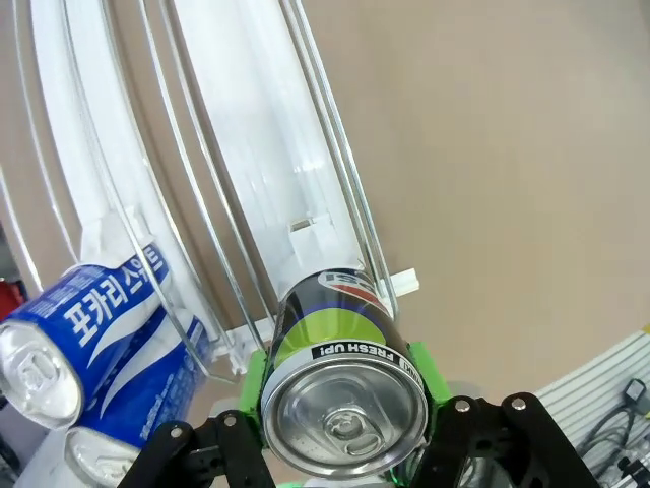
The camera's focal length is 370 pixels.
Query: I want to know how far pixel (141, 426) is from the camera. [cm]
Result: 13.4 centimeters from the camera.
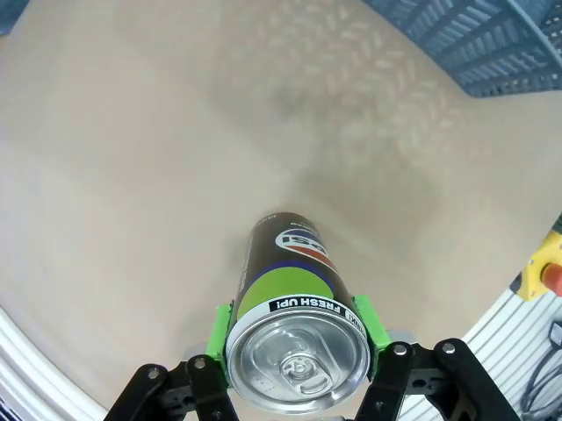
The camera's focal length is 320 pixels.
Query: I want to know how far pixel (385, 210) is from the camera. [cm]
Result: 24.0 centimeters from the camera.
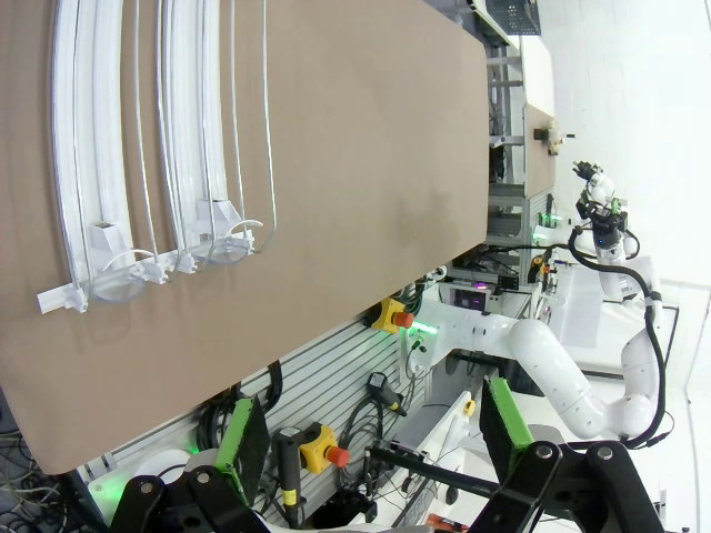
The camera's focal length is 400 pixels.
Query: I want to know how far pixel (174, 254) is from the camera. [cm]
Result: 36.7 centimeters from the camera.
